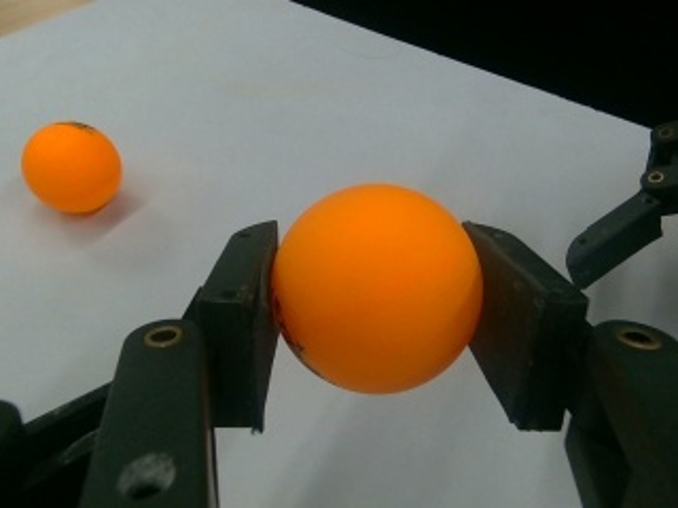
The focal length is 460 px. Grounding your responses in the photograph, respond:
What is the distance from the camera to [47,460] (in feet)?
0.20

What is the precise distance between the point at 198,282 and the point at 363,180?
0.11 meters

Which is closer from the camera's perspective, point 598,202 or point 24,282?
point 24,282

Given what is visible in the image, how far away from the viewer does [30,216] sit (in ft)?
0.68

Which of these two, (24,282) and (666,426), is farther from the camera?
(24,282)

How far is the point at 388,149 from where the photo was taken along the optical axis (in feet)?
0.92

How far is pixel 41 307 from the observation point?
17.9cm

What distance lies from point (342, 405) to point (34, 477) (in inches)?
4.92

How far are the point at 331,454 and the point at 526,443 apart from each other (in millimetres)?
75

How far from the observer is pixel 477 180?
273mm

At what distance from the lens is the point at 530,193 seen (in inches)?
10.74

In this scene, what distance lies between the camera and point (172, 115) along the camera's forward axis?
271mm

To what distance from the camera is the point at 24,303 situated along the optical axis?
0.587 feet

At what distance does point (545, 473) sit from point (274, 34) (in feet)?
1.09

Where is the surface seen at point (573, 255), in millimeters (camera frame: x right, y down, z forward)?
(94, 0, 187)

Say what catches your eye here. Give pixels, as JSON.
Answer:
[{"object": "held orange ball", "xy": [378, 286]}]

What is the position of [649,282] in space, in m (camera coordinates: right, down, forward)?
(0.159, 0.015, 0.240)

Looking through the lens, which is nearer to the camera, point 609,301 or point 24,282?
point 24,282
